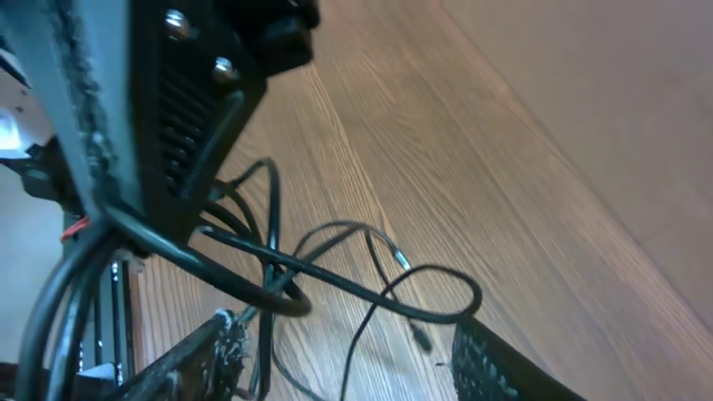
**How far does the small plug seen at (421, 334) sit to either side of the jaws?**
0.087 meters right, roughly.

**camera image wise should i go up or down to be aiming at the small plug seen at (421, 334)**
Down, in its own frame.

**What is the forward (approach-axis) distance from the jaw tips to the small plug seen at (421, 334)?**
Still 0.285 meters.

